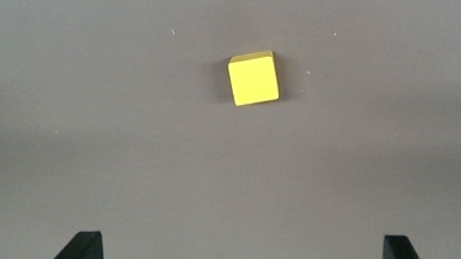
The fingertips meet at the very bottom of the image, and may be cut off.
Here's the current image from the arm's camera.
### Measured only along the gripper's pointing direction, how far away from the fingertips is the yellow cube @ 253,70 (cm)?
About 36.9 cm.

